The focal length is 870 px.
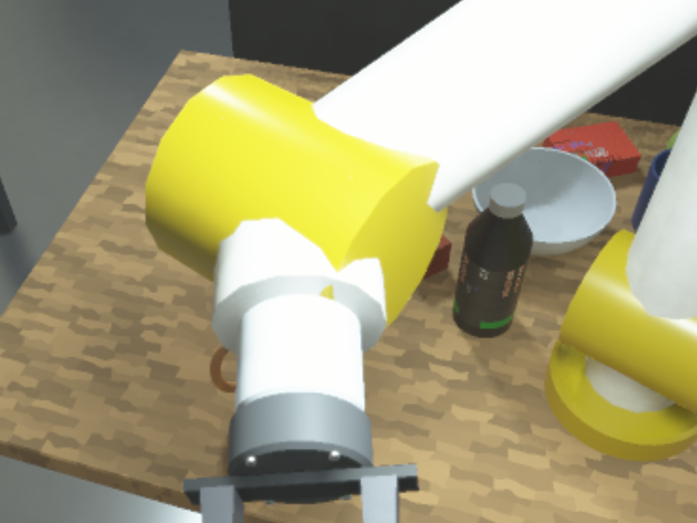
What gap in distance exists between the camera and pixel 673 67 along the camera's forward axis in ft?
4.128

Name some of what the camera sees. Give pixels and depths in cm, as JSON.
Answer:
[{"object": "bowl", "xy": [556, 199], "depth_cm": 97.9}, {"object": "bottle", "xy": [493, 265], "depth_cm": 78.4}, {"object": "box", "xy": [599, 148], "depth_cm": 101.5}]

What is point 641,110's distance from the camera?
1.318m

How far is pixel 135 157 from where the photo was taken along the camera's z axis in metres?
1.035

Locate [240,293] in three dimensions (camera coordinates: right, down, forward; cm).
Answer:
(-4.9, 1.4, 38.9)

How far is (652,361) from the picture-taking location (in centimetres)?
69.5

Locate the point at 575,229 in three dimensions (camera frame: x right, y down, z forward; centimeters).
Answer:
(23.7, -3.3, 95.2)

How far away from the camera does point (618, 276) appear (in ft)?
2.310

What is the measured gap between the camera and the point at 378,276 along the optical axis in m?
0.409

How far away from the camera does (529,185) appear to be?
98.5cm

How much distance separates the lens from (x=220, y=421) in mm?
785

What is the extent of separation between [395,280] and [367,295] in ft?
0.186
